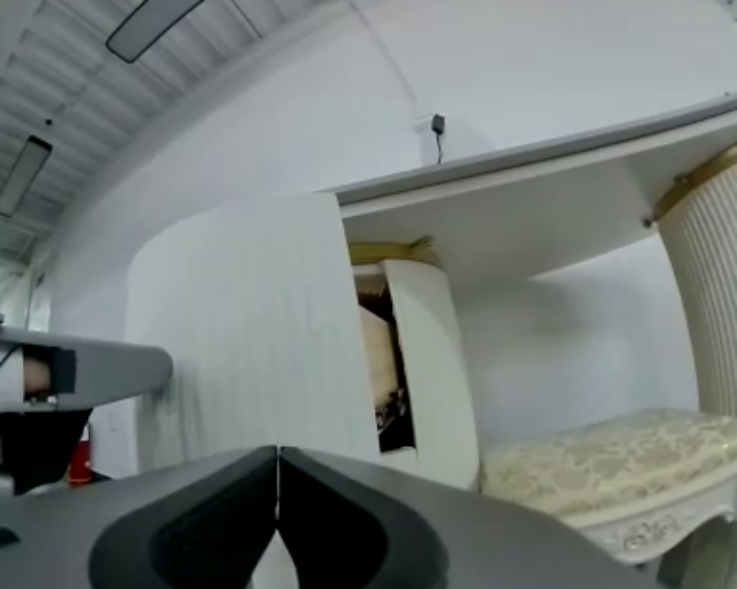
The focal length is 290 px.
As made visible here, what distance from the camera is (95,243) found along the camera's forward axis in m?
1.492

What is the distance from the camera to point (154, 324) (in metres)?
0.162

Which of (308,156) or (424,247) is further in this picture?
(308,156)

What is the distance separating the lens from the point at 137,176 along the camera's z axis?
1.486 meters

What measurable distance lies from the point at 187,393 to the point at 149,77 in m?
2.414

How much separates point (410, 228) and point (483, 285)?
1.410ft

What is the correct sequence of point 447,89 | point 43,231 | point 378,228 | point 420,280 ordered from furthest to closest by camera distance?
point 43,231 → point 447,89 → point 420,280 → point 378,228

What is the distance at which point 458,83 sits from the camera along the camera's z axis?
962 mm

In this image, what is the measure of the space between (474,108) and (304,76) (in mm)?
815

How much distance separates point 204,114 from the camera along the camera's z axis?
1.390m

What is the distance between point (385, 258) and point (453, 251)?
13.6cm

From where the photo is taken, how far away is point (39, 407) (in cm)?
6.2

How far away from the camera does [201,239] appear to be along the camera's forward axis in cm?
17.1

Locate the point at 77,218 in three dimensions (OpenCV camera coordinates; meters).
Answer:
(-2.534, -0.749, 1.736)

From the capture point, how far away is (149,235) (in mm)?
1270

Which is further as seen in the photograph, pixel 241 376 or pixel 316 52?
pixel 316 52

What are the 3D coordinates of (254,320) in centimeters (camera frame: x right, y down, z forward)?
(-6.6, 1.5, 16.0)

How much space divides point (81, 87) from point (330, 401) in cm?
263.7

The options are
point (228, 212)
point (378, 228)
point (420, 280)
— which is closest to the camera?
point (228, 212)

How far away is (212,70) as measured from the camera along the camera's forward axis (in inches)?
59.83

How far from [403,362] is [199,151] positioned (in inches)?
62.36

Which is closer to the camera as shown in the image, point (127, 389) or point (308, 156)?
point (127, 389)

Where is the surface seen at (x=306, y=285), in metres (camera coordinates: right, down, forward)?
(-0.037, -0.005, 0.173)
